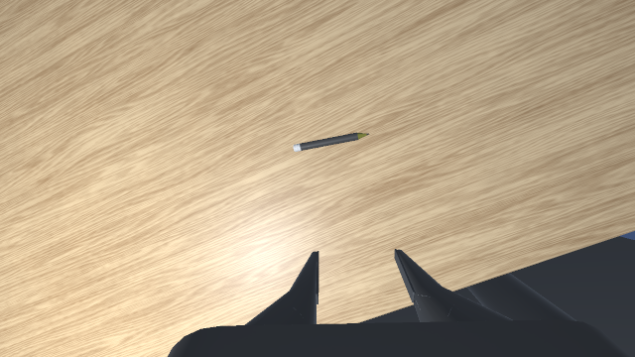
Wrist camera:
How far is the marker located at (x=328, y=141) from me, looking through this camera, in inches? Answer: 17 inches.
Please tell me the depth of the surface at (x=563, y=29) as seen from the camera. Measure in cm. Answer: 38 centimetres.
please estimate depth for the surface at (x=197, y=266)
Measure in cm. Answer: 48 centimetres.
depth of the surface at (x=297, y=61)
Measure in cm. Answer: 44 centimetres.
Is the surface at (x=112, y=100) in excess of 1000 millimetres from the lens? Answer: Nope.
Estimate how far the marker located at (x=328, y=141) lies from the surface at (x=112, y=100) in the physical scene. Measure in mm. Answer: 380 millimetres.
